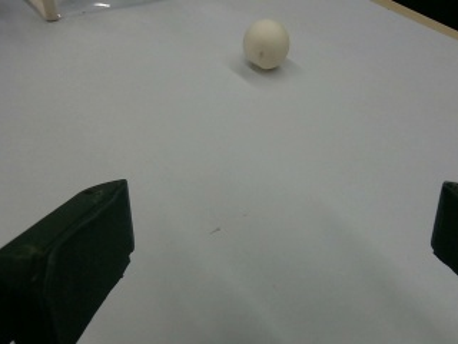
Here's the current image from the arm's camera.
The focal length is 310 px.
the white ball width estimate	0.036m.
